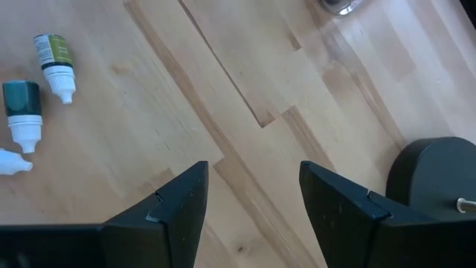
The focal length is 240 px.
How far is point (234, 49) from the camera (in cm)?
22.6
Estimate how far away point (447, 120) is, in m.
0.30
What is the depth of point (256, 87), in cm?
22.9
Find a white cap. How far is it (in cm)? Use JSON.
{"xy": [24, 123], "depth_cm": 15.7}
